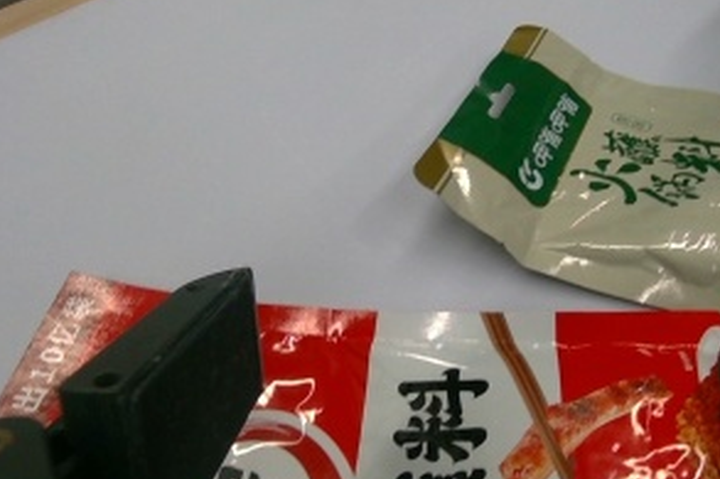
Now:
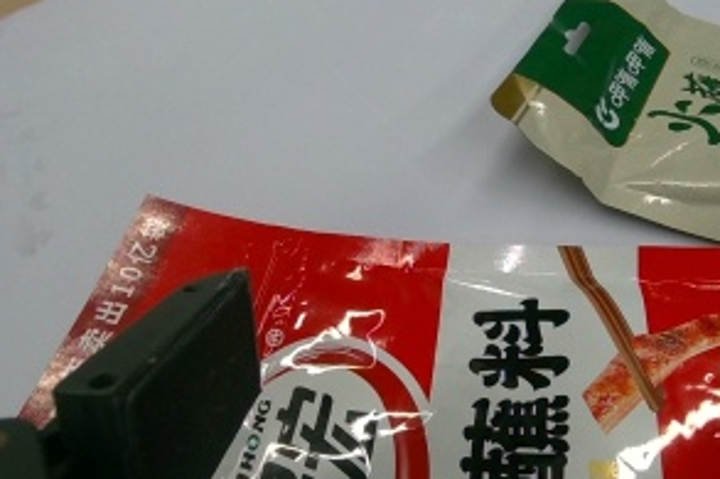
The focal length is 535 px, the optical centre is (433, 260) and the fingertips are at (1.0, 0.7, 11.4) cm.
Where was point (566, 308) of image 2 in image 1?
[486, 377]
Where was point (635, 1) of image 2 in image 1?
[558, 59]
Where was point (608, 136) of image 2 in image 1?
[531, 197]
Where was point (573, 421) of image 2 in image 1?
out of view
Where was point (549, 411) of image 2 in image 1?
out of view
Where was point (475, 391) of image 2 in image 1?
[399, 465]
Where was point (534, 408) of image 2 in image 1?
out of view
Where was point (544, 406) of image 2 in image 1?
out of view
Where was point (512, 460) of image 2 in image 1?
out of view
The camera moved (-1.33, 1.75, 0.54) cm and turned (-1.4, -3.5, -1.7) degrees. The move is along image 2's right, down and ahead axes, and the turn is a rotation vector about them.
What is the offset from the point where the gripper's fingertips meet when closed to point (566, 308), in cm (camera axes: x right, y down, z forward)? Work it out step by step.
In image 1: (486, 377)
Lens distortion: small
Corrected for the turn = (486, 377) rotated by (1.4, 3.5, 1.7) degrees = (516, 366)
Parallax in y = 366 - 308 = 58 px
Pixels from centre = 366 - 260 = 106 px
Depth = (focal length * move down - pixels from centre * move ahead) / parallax = (535 * 1.75 - 106 * 0.54) / 58 = (936.25 - 57.24) / 58 = 879.01 / 58 = 15.2 cm
Right of the camera = (x - centre x) * depth / focal length = (566 - 433) * 15.2 / 535 = 3.8 cm
Down from the camera = (y - centre y) * depth / focal length = (308 - 260) * 15.2 / 535 = 1.4 cm
From the fingertips = (right, down, depth) - fingertips = (3.8, 1.4, 15.2) - (1.0, 0.7, 11.4) = (2.8, 0.7, 3.8) cm
Would closing now pinch that exact spot? no
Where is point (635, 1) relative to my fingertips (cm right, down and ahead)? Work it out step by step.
In image 1: (558, 59)
Lens distortion: small
Corrected for the turn = (558, 59) rotated by (1.4, 3.5, 1.7) degrees = (601, 45)
Parallax in y = 45 - 1 = 44 px
Pixels from centre = 45 - 260 = -215 px
Depth = (focal length * move down - pixels from centre * move ahead) / parallax = (535 * 1.75 - (-215) * 0.54) / 44 = (936.25 - (-116.1)) / 44 = 1052.35 / 44 = 23.9 cm
Right of the camera ≈ 9.1 cm
Down from the camera ≈ -11.7 cm
From the fingertips = (right, down, depth) - fingertips = (9.1, -11.7, 23.9) - (1.0, 0.7, 11.4) = (8.1, -12.4, 12.5) cm
Would closing now pinch that exact spot? no
